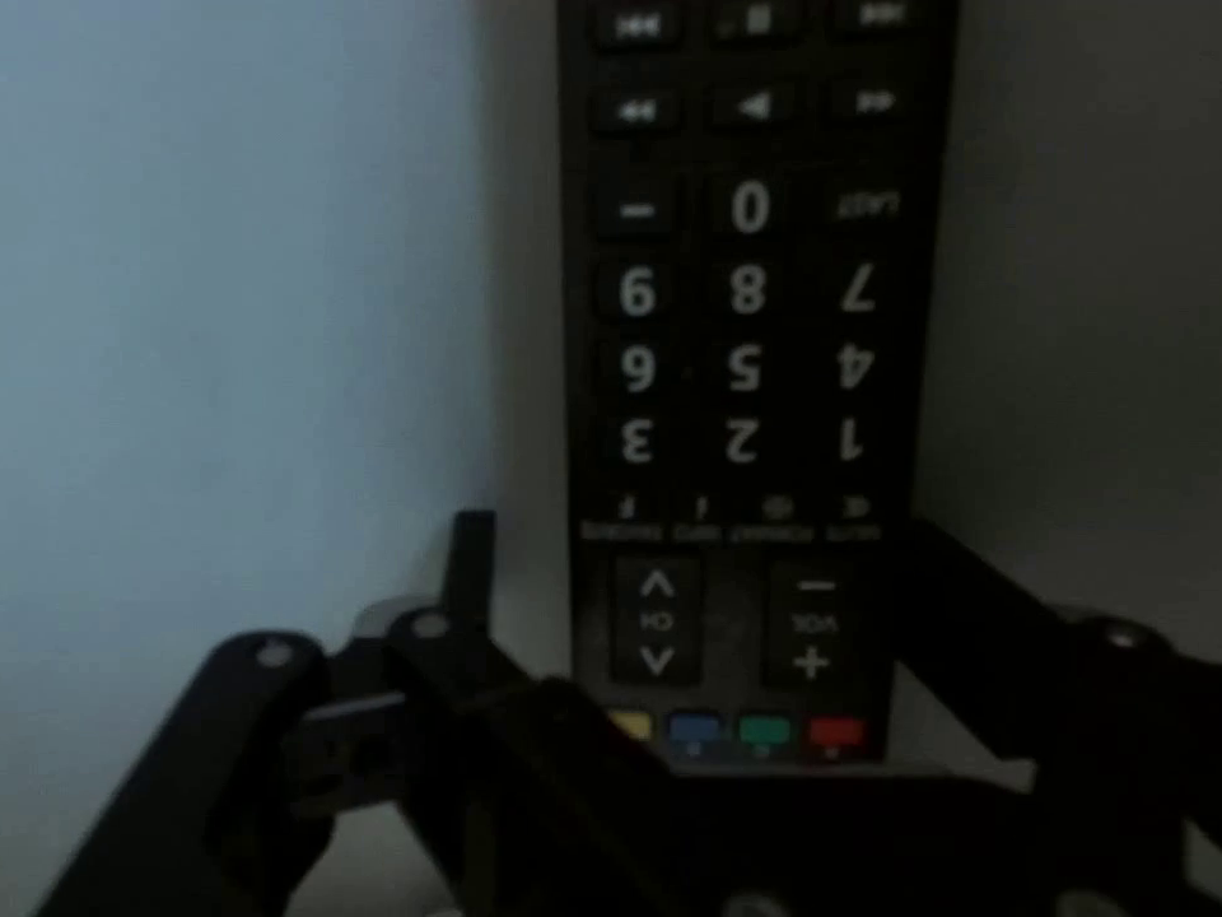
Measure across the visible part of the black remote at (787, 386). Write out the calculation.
Physical size ≈ 4.6 cm
Opposite edges: (567, 386), (918, 386)
Apparent size = 918 - 567 = 351 px
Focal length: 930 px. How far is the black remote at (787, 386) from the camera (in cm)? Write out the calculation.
Distance = focal length · physical size / apparent size = 930 · 4.6 / 351 = 12.2 cm
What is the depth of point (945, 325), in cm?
14.4
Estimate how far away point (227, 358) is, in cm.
15.7
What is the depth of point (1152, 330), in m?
0.14
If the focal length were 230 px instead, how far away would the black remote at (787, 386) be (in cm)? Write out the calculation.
Distance = focal length · physical size / apparent size = 230 · 4.6 / 351 = 3.0 cm
